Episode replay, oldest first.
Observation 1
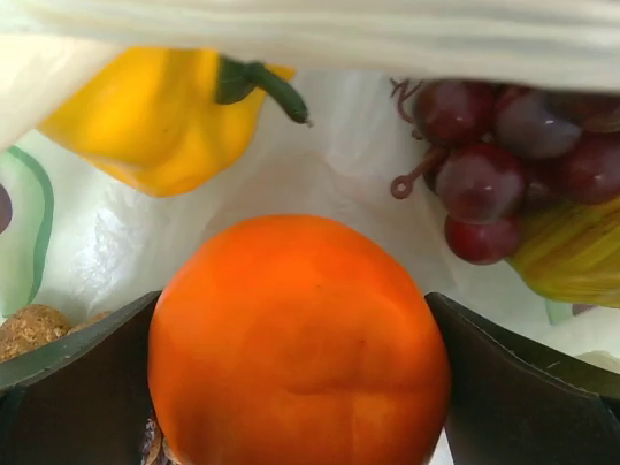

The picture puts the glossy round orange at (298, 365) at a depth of 9.5 centimeters.
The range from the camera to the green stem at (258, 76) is 11.4 centimeters.
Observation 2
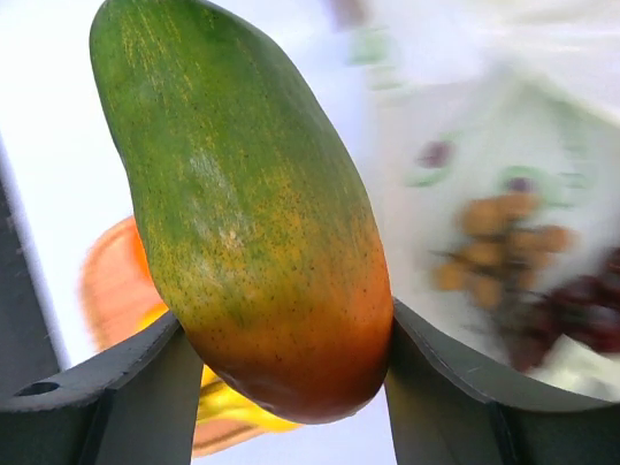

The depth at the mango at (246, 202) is 9.6 centimeters.
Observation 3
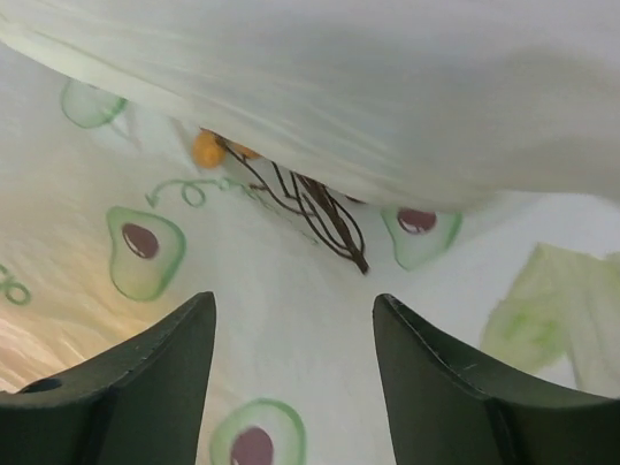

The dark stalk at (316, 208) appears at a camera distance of 29.1 centimeters.
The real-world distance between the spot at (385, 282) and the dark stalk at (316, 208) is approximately 6.4 centimeters.
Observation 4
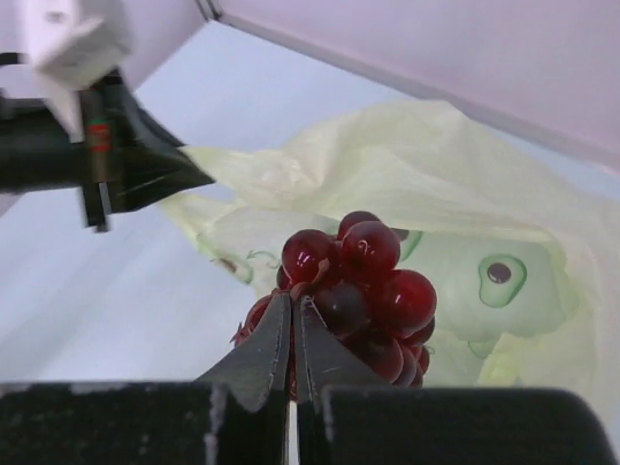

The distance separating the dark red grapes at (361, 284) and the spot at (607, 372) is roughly 34.9 centimeters.
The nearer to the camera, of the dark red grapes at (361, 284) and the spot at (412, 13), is the dark red grapes at (361, 284).
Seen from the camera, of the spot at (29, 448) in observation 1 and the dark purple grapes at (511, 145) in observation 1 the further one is the dark purple grapes at (511, 145) in observation 1.
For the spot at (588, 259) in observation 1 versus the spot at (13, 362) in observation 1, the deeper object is the spot at (588, 259) in observation 1.
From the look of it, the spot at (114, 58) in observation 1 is 8.1 centimeters from the camera.
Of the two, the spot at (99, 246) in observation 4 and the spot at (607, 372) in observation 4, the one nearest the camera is the spot at (607, 372) in observation 4.
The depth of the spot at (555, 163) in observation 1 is 11.3 centimeters.
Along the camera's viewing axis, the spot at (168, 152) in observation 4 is 31.4 centimeters out.
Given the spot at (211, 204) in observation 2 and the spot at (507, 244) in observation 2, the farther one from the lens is the spot at (507, 244) in observation 2.
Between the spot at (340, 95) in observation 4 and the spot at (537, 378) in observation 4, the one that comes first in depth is the spot at (537, 378) in observation 4.
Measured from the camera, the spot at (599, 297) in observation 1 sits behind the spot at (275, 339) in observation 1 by 2.0 centimeters.
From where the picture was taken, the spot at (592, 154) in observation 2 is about 38.0 centimeters away.
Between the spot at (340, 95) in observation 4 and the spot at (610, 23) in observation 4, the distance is 33.0 centimeters.
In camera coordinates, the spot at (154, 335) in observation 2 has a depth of 10.4 centimeters.
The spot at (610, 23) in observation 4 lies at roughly 39.0 centimeters from the camera.
